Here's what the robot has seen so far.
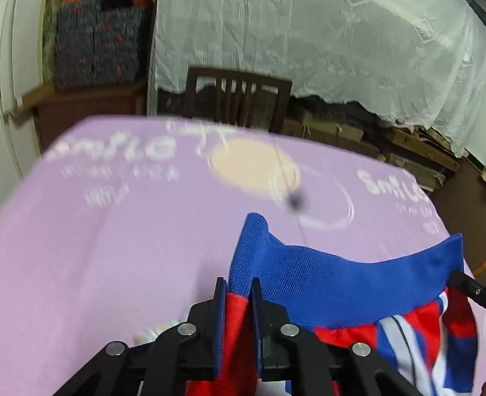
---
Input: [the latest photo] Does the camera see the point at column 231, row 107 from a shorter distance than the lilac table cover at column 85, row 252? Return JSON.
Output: {"value": false}
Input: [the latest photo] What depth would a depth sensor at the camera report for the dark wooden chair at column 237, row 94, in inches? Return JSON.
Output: {"value_in": 30.7}
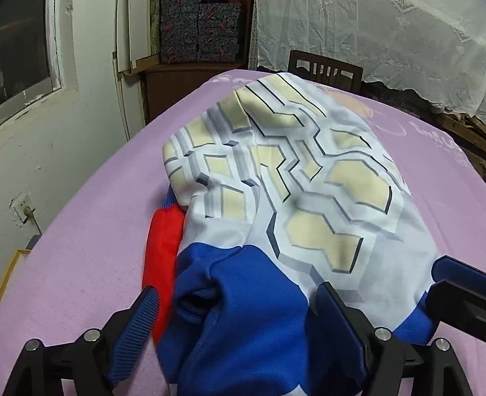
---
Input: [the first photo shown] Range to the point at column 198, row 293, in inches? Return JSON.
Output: {"value_in": 7.5}
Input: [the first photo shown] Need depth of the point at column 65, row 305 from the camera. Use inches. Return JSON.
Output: {"value_in": 5.7}
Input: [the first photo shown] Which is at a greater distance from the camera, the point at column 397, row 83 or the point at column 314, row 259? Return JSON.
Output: {"value": "point at column 397, row 83"}
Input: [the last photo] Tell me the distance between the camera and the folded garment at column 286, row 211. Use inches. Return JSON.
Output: {"value_in": 5.4}
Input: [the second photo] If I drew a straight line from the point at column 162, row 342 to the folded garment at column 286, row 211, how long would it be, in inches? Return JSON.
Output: {"value_in": 4.1}
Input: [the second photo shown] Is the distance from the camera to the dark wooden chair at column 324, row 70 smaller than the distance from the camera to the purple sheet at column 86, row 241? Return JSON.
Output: {"value": false}
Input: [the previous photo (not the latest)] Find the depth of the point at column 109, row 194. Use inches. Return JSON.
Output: {"value_in": 10.3}
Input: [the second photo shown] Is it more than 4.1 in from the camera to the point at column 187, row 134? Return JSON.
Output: {"value": true}
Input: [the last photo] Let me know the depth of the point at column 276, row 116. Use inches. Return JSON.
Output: {"value_in": 6.6}
